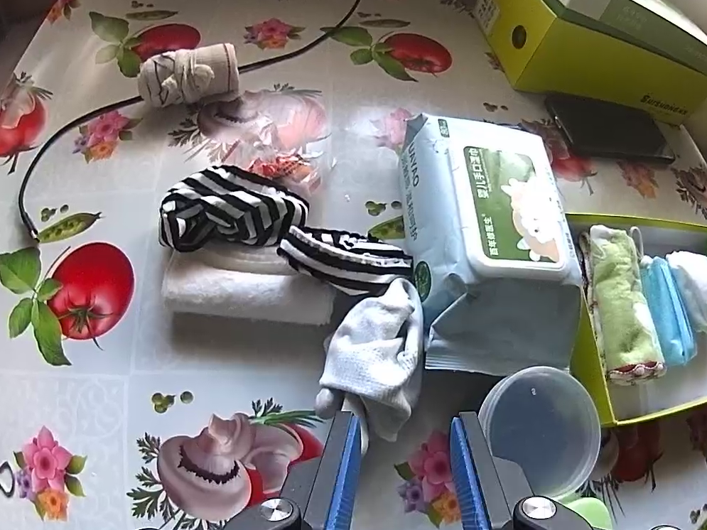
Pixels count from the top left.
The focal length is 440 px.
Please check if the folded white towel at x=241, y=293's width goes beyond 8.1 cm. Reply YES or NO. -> NO
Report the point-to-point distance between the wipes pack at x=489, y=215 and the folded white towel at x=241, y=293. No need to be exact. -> 14 cm
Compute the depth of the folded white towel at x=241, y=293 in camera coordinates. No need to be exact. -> 23 cm
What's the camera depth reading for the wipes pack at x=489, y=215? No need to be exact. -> 23 cm
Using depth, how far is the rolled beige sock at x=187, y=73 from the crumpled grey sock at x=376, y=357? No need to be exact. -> 25 cm
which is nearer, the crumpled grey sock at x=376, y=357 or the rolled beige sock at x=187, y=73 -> the crumpled grey sock
